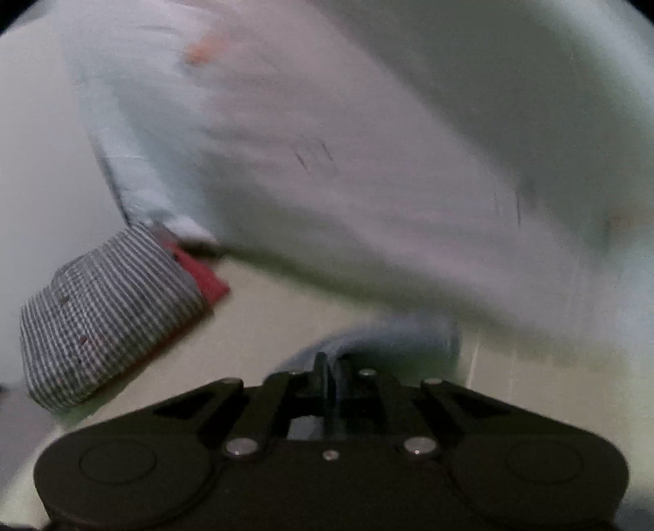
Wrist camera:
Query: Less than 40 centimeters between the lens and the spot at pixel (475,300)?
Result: yes
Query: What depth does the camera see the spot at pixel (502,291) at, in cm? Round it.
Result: That's 25 centimeters.
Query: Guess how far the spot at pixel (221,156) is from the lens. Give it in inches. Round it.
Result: Somewhere near 12 inches.
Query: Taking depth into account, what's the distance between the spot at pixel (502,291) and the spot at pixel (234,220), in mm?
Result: The distance is about 337 millimeters.
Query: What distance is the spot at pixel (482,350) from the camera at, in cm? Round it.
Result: Roughly 26 centimeters.
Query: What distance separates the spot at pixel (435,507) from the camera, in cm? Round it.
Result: Roughly 4 centimeters.
